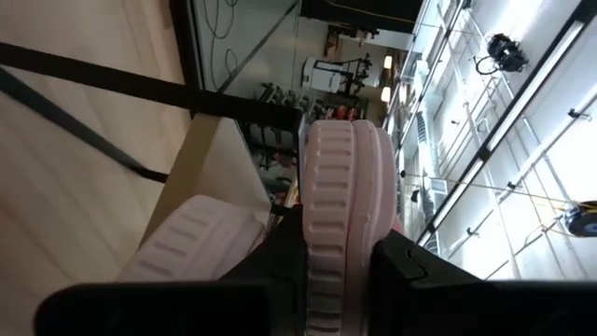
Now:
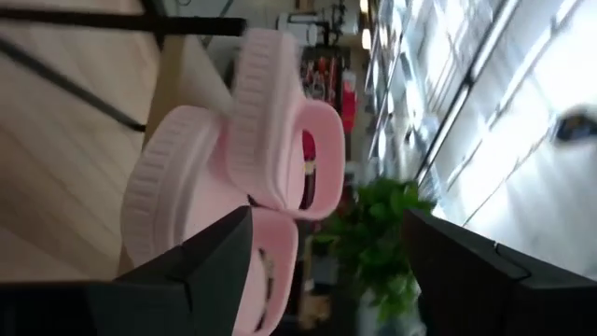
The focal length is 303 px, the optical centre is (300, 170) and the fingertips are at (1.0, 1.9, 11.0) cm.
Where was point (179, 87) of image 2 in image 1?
[203, 172]
